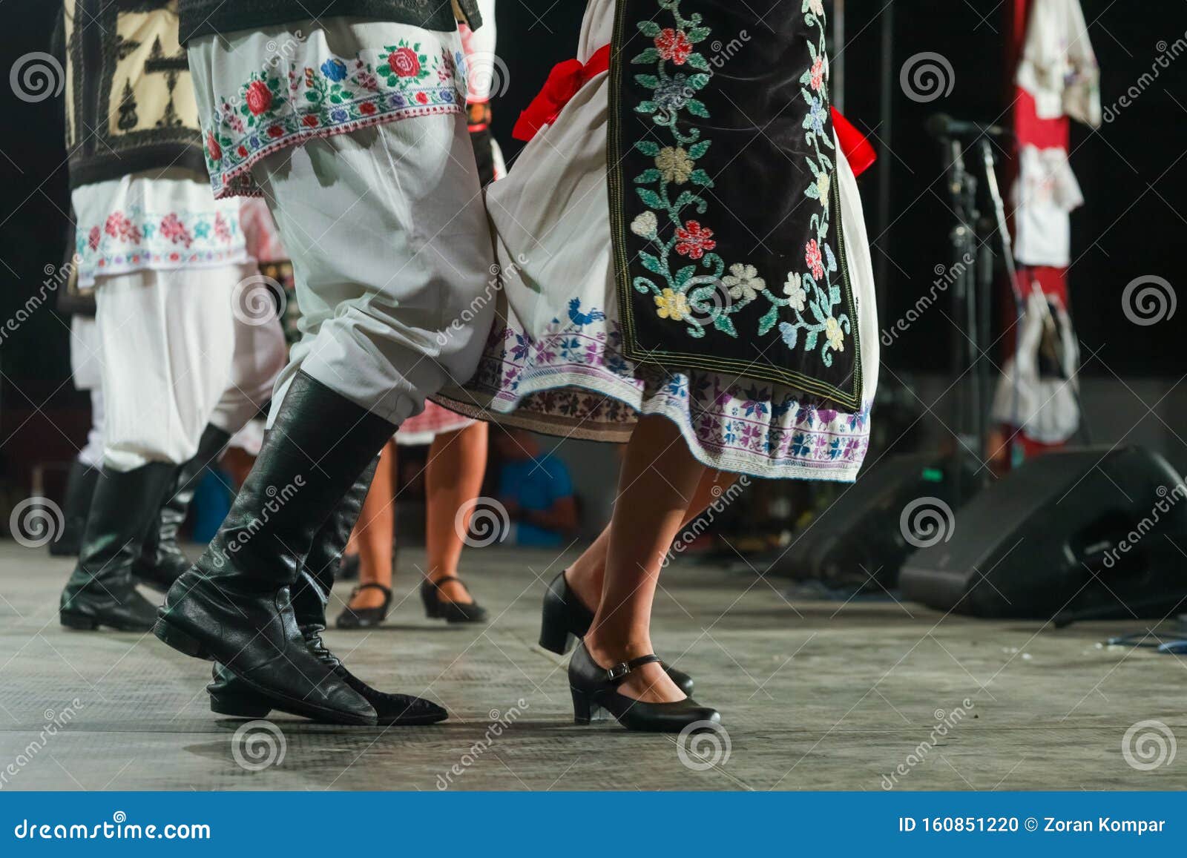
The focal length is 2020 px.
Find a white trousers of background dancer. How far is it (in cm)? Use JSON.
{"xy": [178, 362], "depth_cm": 367.6}
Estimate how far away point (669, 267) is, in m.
2.64
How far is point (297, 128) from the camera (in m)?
2.68
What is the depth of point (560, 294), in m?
2.64
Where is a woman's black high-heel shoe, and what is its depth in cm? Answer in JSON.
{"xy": [579, 624], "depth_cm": 290.7}
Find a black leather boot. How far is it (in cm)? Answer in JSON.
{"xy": [276, 555], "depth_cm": 261.0}
